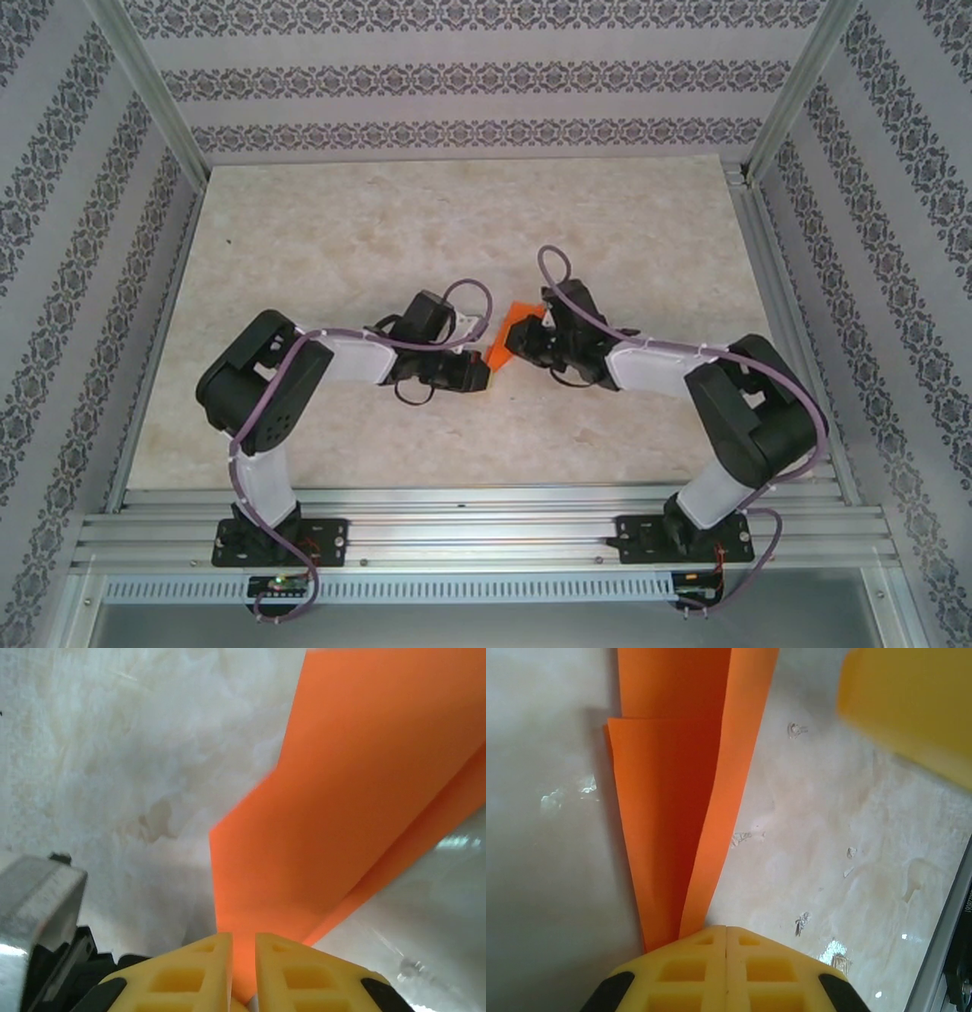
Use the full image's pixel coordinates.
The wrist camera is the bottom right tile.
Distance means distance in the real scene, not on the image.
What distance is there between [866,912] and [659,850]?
0.14 metres

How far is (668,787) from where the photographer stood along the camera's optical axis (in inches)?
3.17

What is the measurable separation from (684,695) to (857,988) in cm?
17.0

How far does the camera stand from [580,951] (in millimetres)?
70

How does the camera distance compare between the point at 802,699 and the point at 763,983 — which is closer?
the point at 763,983

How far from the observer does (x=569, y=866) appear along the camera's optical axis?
67 millimetres

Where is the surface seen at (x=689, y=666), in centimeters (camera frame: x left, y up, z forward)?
(0.9, 4.6, 8.2)

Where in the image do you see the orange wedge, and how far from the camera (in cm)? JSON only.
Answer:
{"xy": [676, 799], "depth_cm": 8.2}

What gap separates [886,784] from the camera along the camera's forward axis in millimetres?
178

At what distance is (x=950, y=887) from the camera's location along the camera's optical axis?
0.28m

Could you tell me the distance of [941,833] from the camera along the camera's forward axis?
25.8 centimetres

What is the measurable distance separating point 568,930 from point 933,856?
0.27 m

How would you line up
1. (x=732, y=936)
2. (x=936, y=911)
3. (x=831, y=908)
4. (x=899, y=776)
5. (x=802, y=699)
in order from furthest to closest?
(x=936, y=911)
(x=899, y=776)
(x=831, y=908)
(x=802, y=699)
(x=732, y=936)

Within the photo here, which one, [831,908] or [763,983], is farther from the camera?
[831,908]

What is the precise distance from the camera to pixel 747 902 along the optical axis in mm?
105

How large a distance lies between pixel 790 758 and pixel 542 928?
9.9cm

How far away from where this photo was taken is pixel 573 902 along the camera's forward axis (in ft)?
0.22

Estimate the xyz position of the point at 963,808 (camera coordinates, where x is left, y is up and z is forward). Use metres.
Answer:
(-0.248, 0.025, 0.306)
